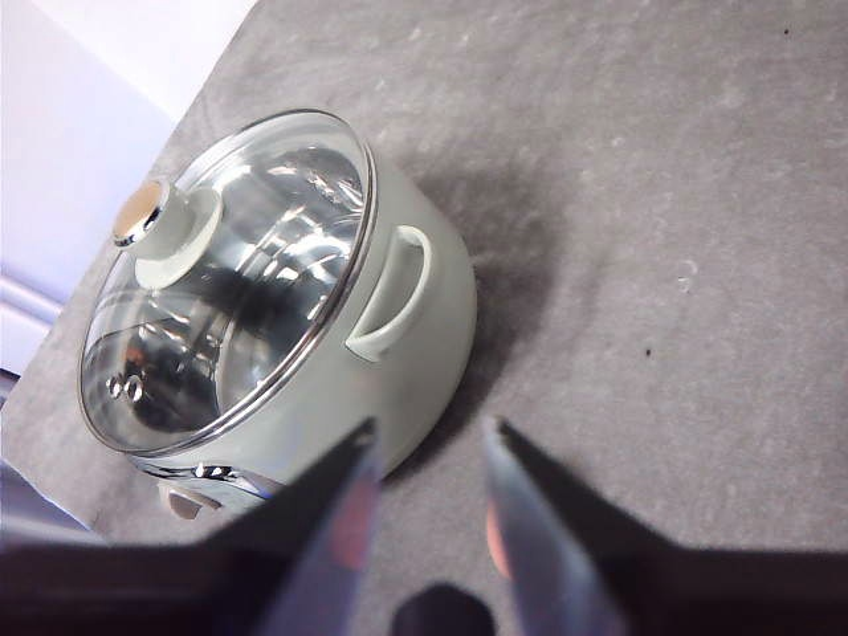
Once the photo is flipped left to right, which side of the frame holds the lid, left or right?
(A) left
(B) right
(B) right
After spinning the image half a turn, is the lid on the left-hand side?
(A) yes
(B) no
(B) no
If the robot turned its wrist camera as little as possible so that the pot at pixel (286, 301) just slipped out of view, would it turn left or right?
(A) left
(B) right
(B) right
